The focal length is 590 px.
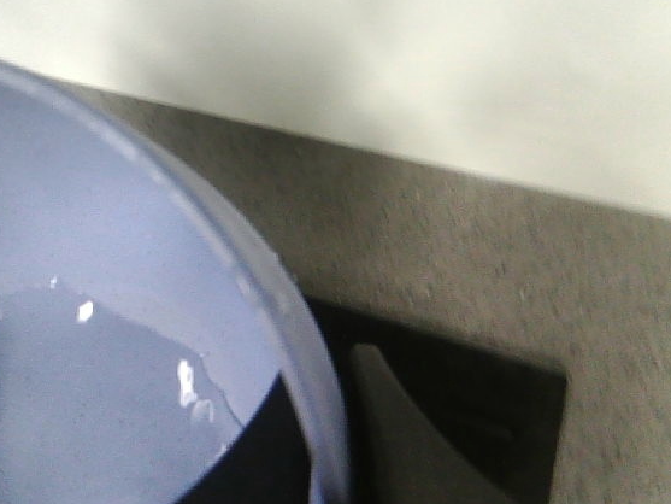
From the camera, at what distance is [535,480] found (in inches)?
11.71

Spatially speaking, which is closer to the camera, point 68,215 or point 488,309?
point 68,215

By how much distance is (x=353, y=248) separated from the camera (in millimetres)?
366

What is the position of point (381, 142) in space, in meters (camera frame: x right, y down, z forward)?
(0.031, -0.073, 0.390)

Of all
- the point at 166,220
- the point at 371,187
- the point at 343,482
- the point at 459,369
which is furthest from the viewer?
the point at 371,187

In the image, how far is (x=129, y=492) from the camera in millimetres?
148

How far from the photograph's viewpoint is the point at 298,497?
0.232 ft

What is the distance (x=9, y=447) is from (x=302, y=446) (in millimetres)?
104

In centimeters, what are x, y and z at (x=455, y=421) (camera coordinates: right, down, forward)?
(6.3, 8.8, 31.3)

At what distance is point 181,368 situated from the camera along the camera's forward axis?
147 millimetres

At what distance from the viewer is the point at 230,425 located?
5.73 inches

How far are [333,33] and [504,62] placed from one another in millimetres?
91

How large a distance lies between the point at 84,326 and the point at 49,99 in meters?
0.066

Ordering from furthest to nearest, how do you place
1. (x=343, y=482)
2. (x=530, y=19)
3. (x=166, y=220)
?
(x=530, y=19)
(x=166, y=220)
(x=343, y=482)

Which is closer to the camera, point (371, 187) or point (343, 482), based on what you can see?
point (343, 482)

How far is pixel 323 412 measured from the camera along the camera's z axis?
0.092m

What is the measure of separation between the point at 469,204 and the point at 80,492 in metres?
0.282

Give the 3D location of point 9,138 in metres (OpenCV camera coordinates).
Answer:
(-0.068, -0.024, 0.123)

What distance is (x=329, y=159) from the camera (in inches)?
15.64

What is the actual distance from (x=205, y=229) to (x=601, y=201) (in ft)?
1.049

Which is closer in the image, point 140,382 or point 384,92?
point 140,382

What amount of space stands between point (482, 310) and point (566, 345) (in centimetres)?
4.8

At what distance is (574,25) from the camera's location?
26.8 cm
